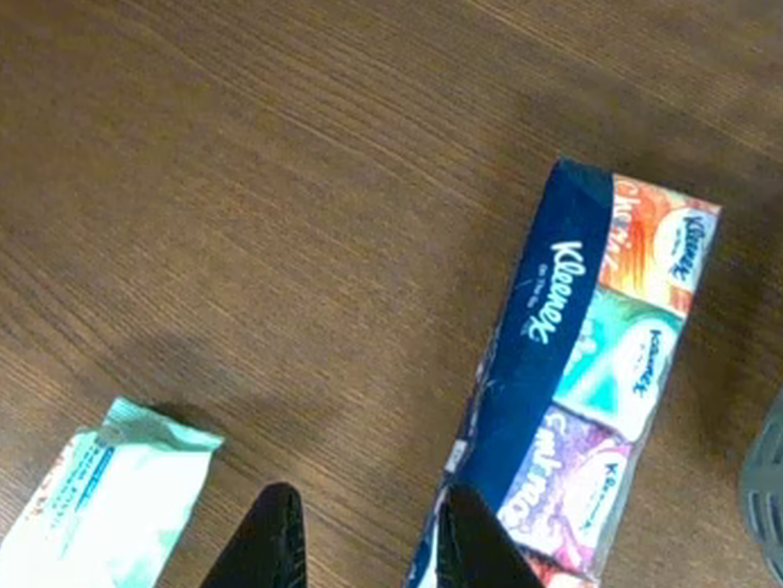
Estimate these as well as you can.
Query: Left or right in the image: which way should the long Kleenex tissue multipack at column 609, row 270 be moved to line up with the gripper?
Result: left
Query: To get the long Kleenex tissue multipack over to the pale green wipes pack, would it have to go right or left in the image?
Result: left
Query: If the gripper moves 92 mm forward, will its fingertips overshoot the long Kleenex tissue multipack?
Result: Nope
